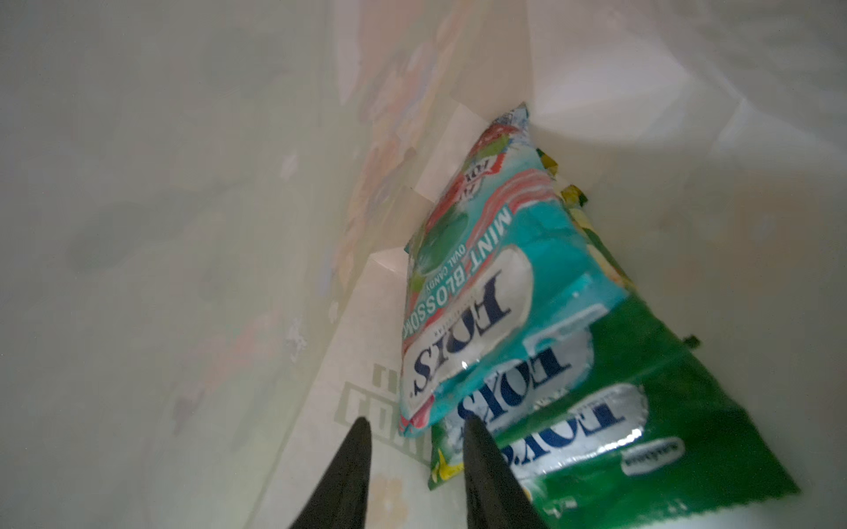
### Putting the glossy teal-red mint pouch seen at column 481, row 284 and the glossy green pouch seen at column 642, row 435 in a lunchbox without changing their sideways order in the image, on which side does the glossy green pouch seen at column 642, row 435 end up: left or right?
right

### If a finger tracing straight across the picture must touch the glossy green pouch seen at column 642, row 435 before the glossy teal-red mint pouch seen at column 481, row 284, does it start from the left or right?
right

